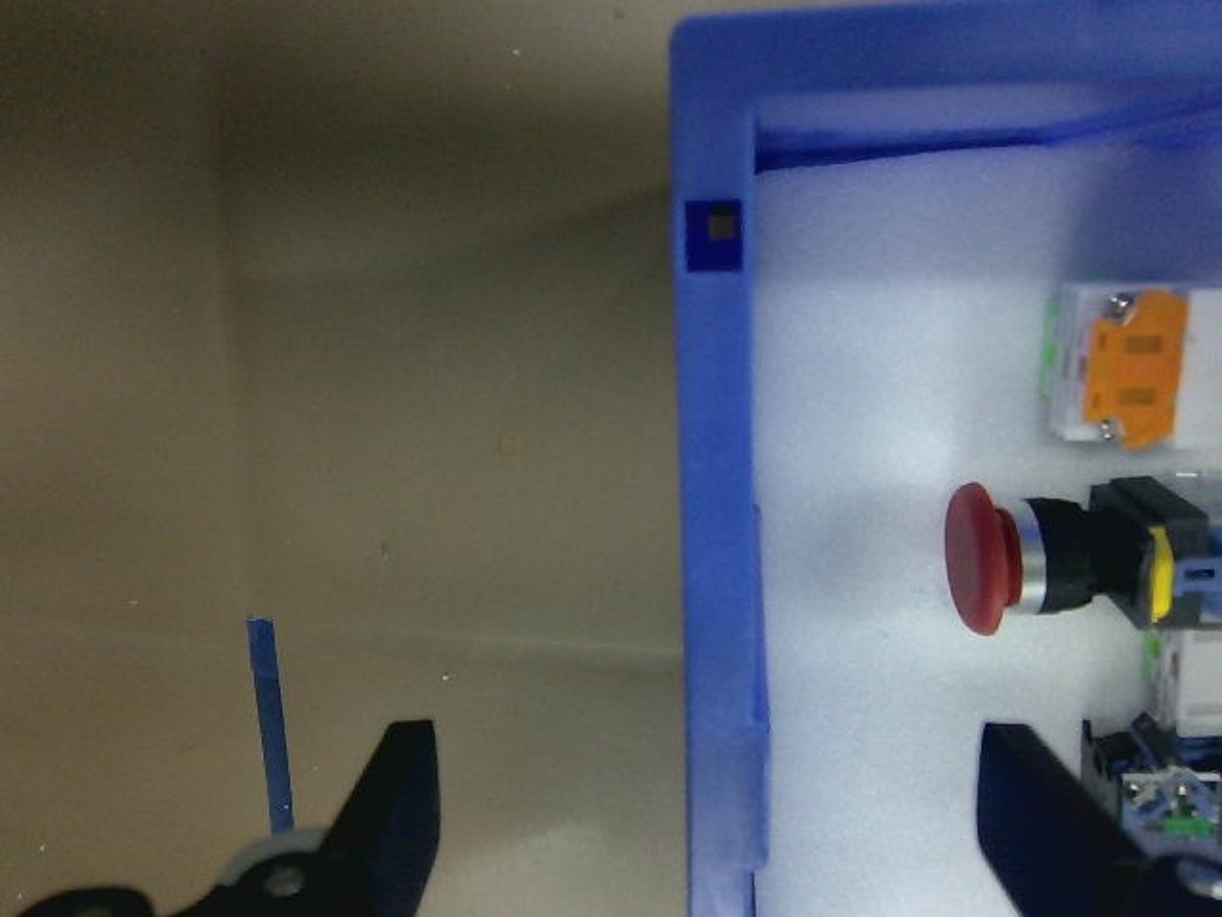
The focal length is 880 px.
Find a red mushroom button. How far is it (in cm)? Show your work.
Location: (984, 558)
Endpoints: (975, 481), (989, 636)
Size in the image = √((989 − 975)² + (636 − 481)²) = 156 px
Real size ≈ 3.9 cm
Depth = focal length × real size ÷ size in the image = 880 × 3.9 ÷ 156 = 22.0 cm
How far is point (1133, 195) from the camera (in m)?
0.223
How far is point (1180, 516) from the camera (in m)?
0.205
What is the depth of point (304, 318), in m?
0.284
